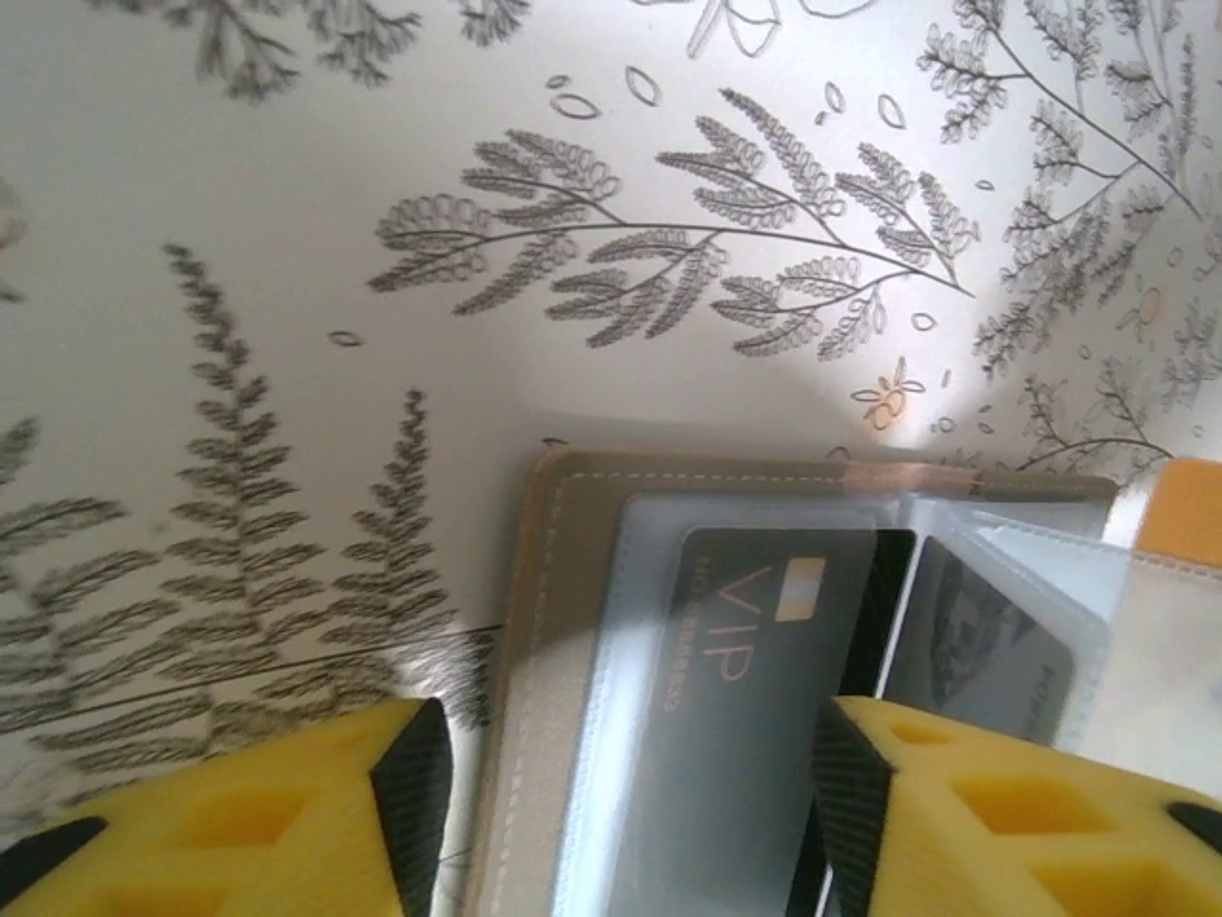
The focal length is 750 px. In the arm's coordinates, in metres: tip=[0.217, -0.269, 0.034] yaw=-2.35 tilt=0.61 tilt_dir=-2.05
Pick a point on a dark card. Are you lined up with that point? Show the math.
Dark card: at (745, 707)
Going straight down, the gripper lands at: (564, 671)
Gap right in the image ~ 0.031 m
Gap up in the image ~ -0.016 m
Image right, in the arm's axes = (cos(yaw), sin(yaw)) = (cos(-2.35), sin(-2.35)) = (-0.703, -0.711)
Image up, in the arm's axes = (-sin(yaw), cos(yaw)) = (0.711, -0.703)
Move = gap right * image right + gap up * image up = 0.031 * (-0.703, -0.711) + (-0.016) * (0.711, -0.703) = (-0.033, -0.011) m
Target = tip + move = (0.217, -0.269) + (-0.033, -0.011) = (0.184, -0.280) m
Length of the move = sqrt((-0.033)**2 + (-0.011)**2) = 0.035 m
Lined up (within 0.02 m)? 0.035 >= 0.02, so no
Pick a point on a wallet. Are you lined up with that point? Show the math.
Wallet: at (545, 765)
Going straight down, the gripper lands at: (564, 671)
Gap right in the image ~ -0.004 m
Gap up in the image ~ -0.016 m
Image right, in the arm's axes = (cos(yaw), sin(yaw)) = (cos(-2.35), sin(-2.35)) = (-0.703, -0.711)
Image up, in the arm's axes = (-sin(yaw), cos(yaw)) = (0.711, -0.703)
Move = gap right * image right + gap up * image up = -0.004 * (-0.703, -0.711) + (-0.016) * (0.711, -0.703) = (-0.009, 0.014) m
Target = tip + move = (0.217, -0.269) + (-0.009, 0.014) = (0.208, -0.255) m
Length of the move = sqrt((-0.009)**2 + 0.014**2) = 0.017 m
Lined up (within 0.02 m)? 0.017 < 0.02, so yes
